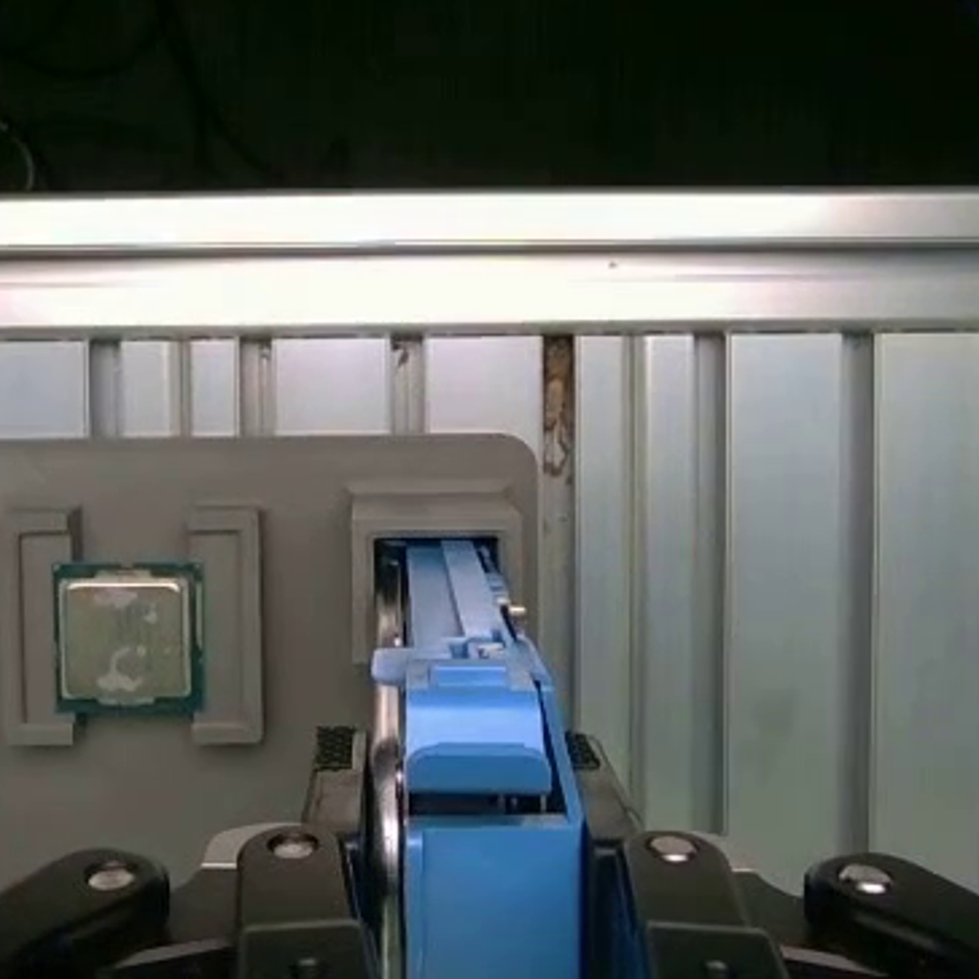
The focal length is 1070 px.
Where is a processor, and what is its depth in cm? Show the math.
Position in the image: (125, 644)
Edge pixels: (55, 640), (200, 640)
Size in the image = 200 - 55 = 145 px
Actual size ≈ 3.6 cm
Depth = focal length × actual size / size in the image = 1070 × 3.6 / 145 = 26.6 cm
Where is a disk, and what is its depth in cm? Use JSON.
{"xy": [466, 749], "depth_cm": 12.9}
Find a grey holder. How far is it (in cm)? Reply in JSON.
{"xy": [291, 496], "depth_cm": 27.3}
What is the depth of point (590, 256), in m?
0.282
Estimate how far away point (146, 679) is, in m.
0.262
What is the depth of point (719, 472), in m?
0.284
